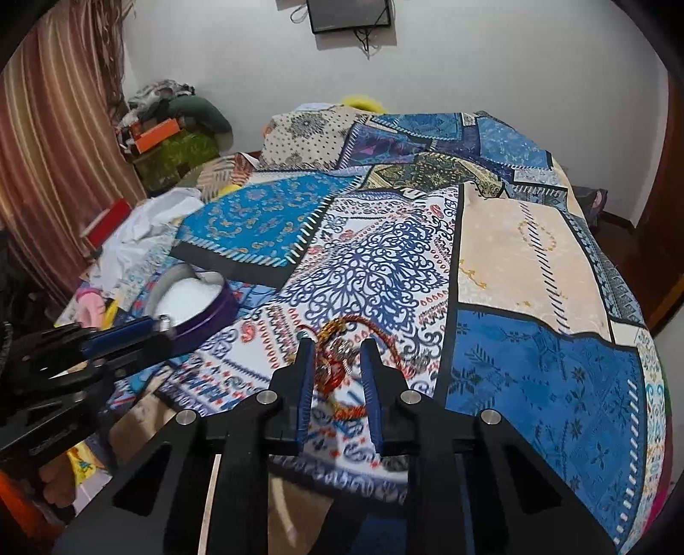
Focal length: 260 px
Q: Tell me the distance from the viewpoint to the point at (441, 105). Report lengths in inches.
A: 42.5 inches
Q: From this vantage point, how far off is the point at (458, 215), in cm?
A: 23.7 centimeters
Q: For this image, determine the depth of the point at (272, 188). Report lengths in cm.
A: 40.7 centimeters
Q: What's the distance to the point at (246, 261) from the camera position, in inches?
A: 11.7 inches
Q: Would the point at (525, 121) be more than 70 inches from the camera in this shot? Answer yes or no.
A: No
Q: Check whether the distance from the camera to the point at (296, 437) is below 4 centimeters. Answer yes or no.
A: No
